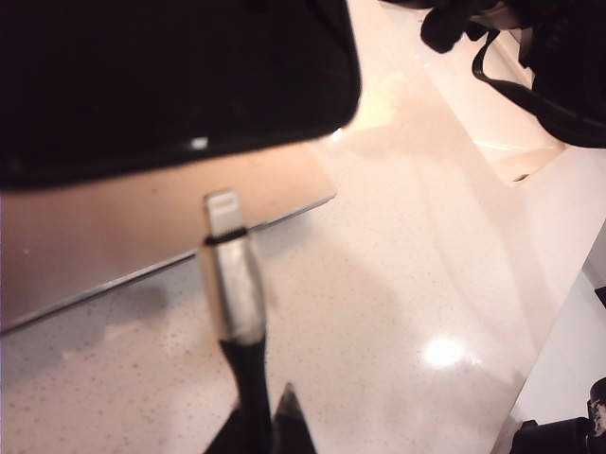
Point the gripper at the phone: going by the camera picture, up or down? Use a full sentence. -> In this camera frame, the fingers aim at the phone once they move up.
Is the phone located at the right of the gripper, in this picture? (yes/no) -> No
